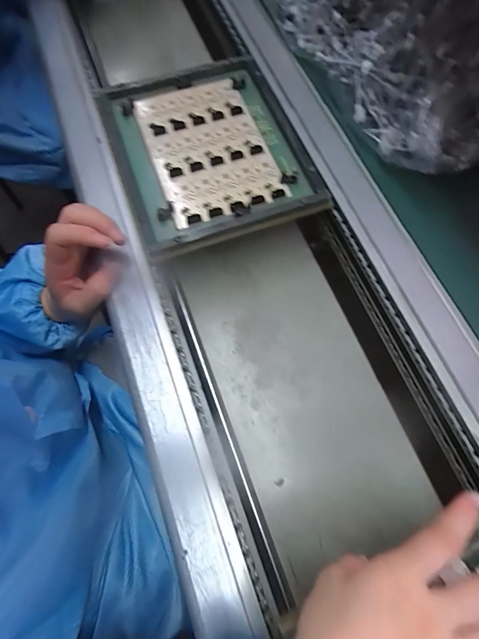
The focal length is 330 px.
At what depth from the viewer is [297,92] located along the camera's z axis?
0.408 meters

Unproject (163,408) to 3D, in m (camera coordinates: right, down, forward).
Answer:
(-0.064, 0.075, 0.277)

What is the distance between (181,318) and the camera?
377 mm

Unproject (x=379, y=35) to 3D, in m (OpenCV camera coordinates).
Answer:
(0.157, -0.319, 0.368)

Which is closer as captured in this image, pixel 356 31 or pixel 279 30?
pixel 356 31

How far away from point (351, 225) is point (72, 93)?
365mm

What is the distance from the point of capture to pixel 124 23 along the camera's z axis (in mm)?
752

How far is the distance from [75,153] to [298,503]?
1.498ft

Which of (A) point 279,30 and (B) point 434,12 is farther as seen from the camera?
(A) point 279,30

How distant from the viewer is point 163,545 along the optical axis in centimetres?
43.8

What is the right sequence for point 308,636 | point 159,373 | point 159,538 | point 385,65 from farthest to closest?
point 159,538 > point 385,65 > point 159,373 > point 308,636

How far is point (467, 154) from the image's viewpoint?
1.175 feet

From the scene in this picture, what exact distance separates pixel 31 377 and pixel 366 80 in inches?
19.56

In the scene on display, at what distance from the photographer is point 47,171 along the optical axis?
0.712 meters

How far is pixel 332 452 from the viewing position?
1.248 feet

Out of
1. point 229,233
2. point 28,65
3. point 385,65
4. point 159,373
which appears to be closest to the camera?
point 159,373

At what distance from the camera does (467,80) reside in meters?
0.340

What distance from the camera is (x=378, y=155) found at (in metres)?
0.381

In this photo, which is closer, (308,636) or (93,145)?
(308,636)

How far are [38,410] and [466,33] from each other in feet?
1.823

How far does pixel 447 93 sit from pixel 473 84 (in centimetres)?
2.5

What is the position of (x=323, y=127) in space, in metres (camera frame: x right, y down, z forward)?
(0.101, -0.231, 0.395)

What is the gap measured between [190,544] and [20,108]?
80.0 cm
